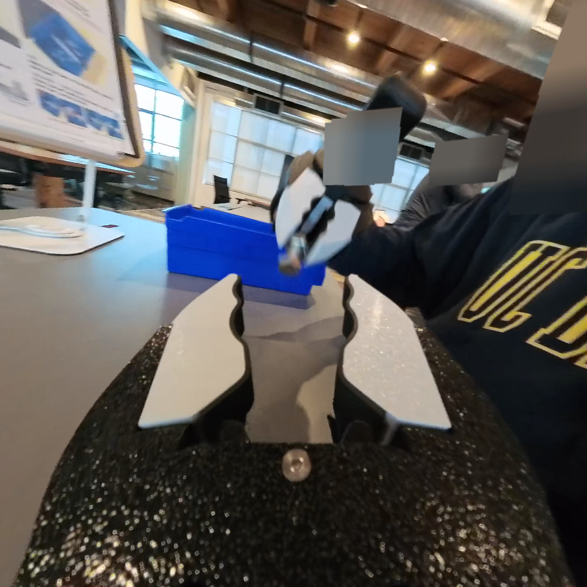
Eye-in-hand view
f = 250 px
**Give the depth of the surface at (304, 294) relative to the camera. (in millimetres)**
~504 millimetres

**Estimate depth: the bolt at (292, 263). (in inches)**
~7 inches

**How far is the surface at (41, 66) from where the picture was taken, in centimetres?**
~38 centimetres

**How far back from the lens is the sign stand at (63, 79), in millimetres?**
~408 millimetres

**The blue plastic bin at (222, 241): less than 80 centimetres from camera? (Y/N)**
Y

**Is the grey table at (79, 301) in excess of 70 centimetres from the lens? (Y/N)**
N

